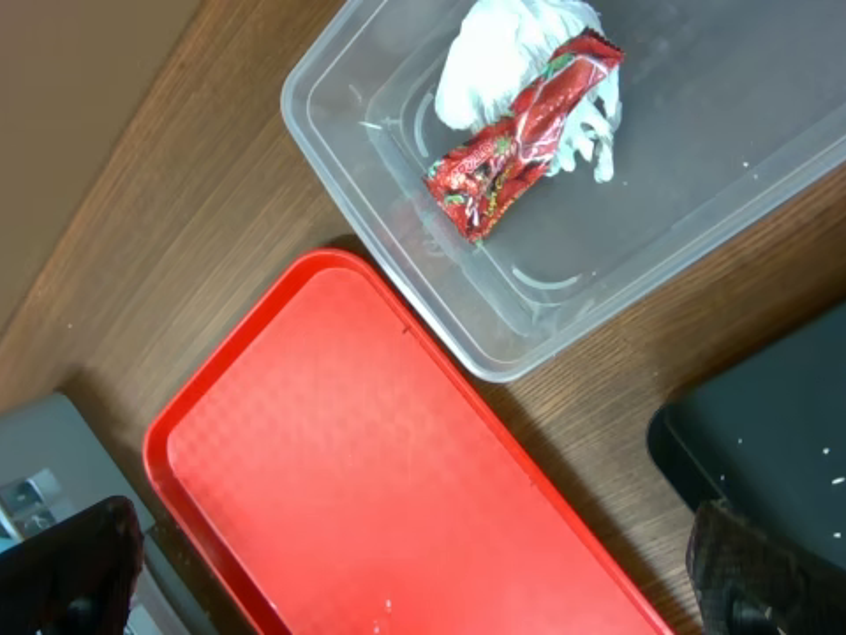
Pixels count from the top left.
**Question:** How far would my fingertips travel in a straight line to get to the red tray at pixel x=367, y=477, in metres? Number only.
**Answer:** 0.343

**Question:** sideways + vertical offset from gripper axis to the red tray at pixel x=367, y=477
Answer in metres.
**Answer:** left by 0.036 / down by 0.215

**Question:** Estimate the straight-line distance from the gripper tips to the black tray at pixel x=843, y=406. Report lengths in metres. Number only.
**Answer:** 0.304

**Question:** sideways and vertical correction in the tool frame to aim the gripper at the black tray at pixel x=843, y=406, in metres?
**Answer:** right by 0.225 / down by 0.096

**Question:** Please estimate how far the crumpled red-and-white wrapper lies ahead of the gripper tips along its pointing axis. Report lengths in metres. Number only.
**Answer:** 0.236

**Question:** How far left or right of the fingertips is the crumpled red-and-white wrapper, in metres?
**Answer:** right by 0.051

